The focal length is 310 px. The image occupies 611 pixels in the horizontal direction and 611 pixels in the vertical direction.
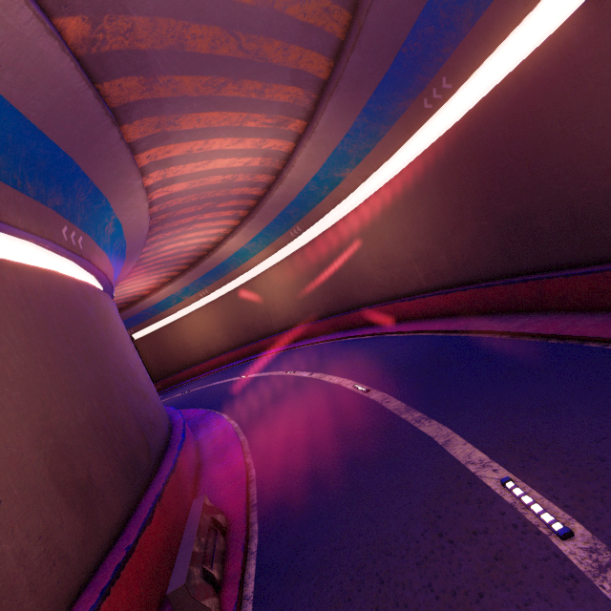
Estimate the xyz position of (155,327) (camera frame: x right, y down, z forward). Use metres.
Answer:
(-19.90, 2.97, 40.44)

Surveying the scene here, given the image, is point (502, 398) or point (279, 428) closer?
point (502, 398)

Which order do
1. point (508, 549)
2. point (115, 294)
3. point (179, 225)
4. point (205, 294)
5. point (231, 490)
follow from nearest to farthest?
point (508, 549) < point (231, 490) < point (179, 225) < point (115, 294) < point (205, 294)

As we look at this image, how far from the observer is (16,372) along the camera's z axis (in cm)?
568

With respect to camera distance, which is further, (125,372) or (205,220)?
(205,220)

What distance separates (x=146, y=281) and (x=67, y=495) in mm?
29334

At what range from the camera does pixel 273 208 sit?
73.0ft

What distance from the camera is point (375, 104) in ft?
42.0

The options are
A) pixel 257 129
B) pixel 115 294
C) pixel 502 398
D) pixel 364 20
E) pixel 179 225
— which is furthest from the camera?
pixel 115 294

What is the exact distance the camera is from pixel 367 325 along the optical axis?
866 inches

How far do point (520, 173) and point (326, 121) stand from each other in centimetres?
827

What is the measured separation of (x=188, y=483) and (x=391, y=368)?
326 inches

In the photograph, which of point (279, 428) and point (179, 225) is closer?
point (279, 428)

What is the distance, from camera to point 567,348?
27.0ft

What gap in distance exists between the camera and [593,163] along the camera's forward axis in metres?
8.26

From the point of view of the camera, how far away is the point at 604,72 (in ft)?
23.8

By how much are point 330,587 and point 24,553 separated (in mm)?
4616

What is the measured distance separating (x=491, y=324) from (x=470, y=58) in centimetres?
904

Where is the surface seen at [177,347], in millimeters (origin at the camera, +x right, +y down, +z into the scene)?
(-16668, 5515, 39656)

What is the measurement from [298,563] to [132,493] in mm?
4415

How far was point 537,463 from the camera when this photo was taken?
5285 mm

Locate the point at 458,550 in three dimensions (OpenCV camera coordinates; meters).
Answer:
(2.24, 3.59, 4.47)

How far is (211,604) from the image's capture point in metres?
4.93
